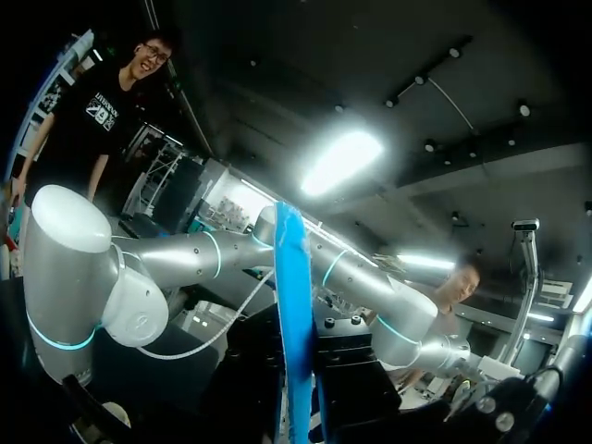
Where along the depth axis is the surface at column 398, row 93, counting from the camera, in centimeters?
That's 141.5 centimeters.
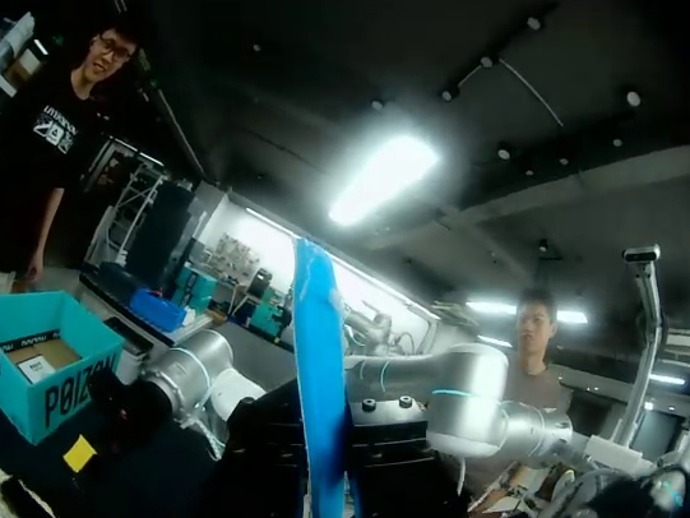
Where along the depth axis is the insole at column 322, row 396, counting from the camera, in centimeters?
That's 7.9 centimeters.
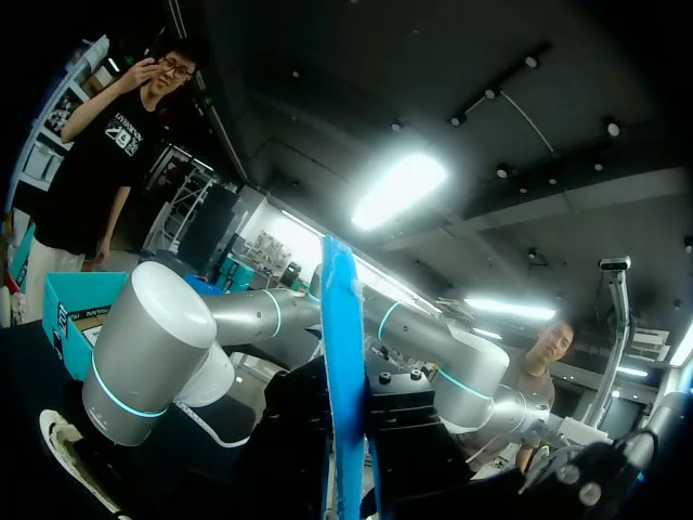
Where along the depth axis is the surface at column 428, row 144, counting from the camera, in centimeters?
That's 200.6 centimeters.
